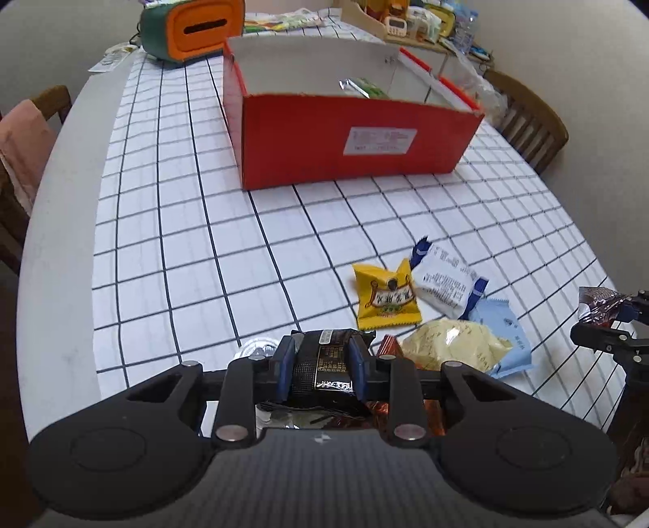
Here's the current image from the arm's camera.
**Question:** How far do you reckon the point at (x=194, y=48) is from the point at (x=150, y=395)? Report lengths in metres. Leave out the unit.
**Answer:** 0.643

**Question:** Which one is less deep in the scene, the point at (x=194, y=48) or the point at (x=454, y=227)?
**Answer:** point at (x=454, y=227)

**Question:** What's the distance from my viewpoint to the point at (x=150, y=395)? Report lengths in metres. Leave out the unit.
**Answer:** 0.075

